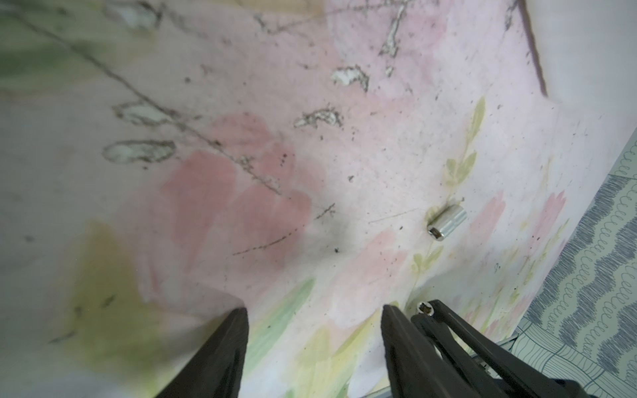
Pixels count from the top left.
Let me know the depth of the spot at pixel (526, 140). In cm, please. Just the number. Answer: 19.1
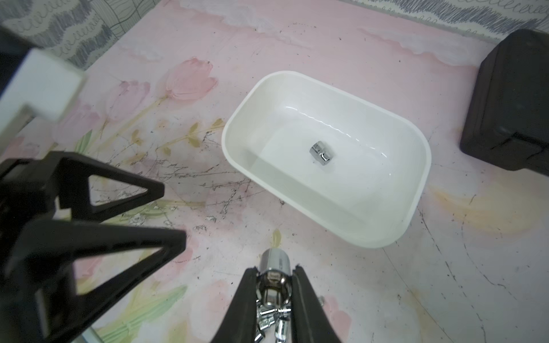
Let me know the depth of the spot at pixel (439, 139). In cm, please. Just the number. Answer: 29.6
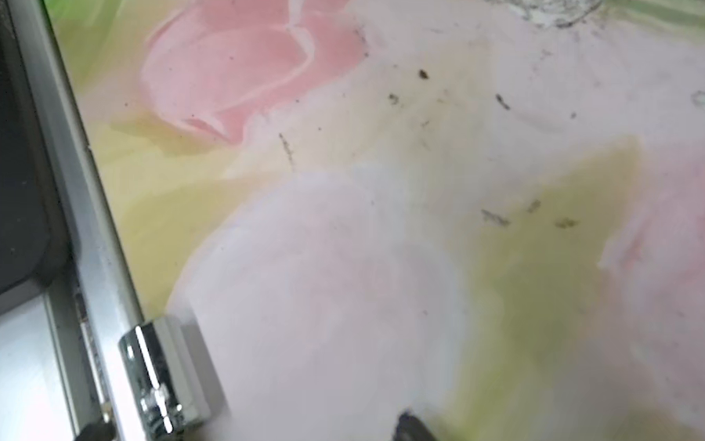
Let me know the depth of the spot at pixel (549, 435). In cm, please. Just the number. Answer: 11.4
